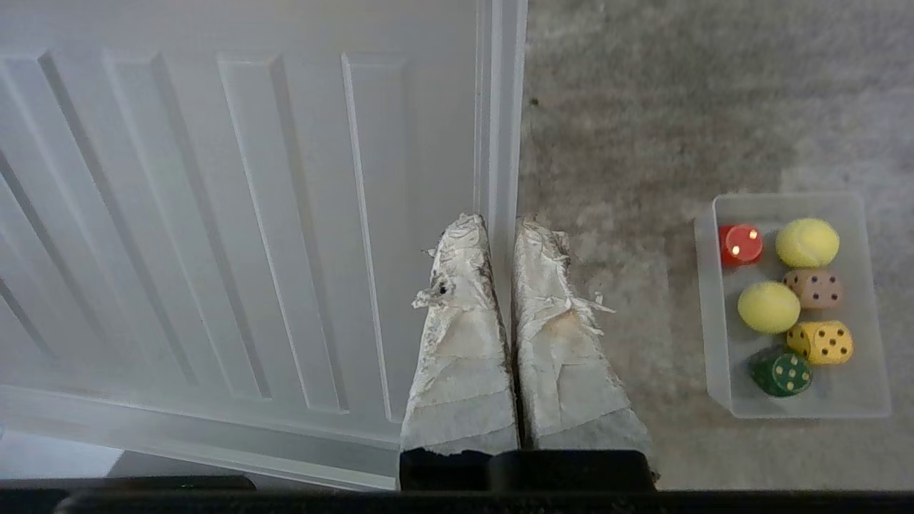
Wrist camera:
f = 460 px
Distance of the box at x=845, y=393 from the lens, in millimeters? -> 544 millimeters
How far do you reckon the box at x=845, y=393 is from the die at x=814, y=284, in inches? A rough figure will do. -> 5 inches
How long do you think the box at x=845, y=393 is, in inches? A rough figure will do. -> 11 inches
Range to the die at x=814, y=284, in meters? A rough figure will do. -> 0.57 meters
